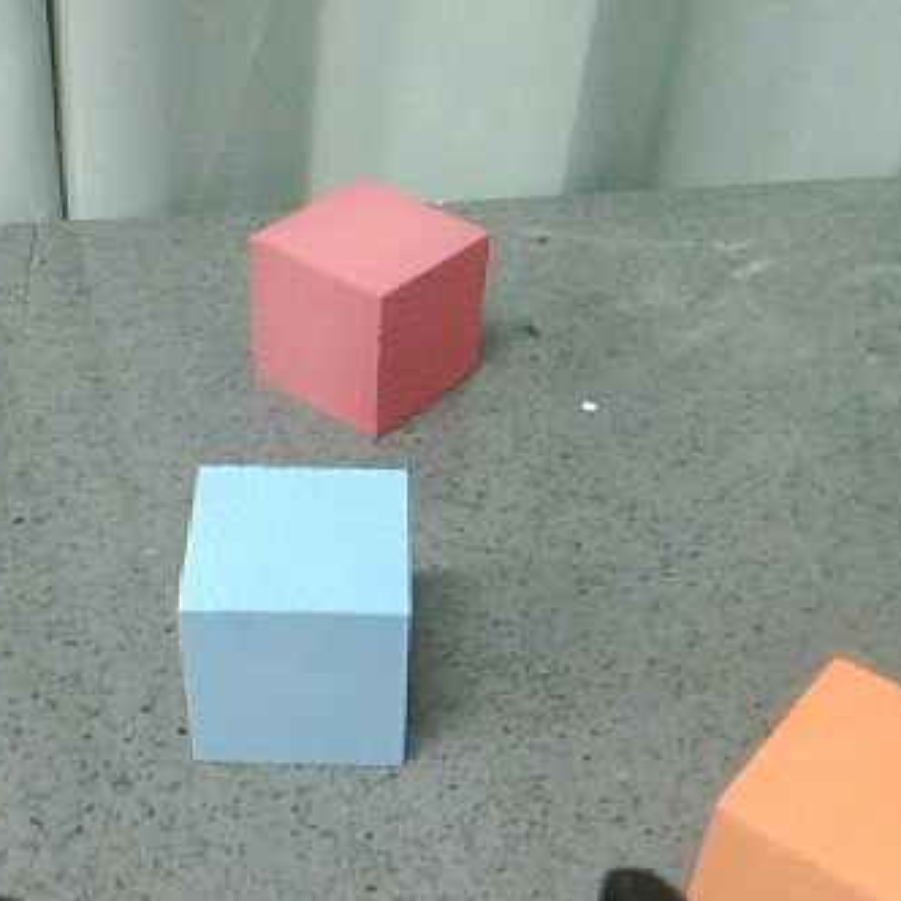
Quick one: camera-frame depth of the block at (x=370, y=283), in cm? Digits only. 45.3
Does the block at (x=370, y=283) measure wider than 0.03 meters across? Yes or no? Yes.
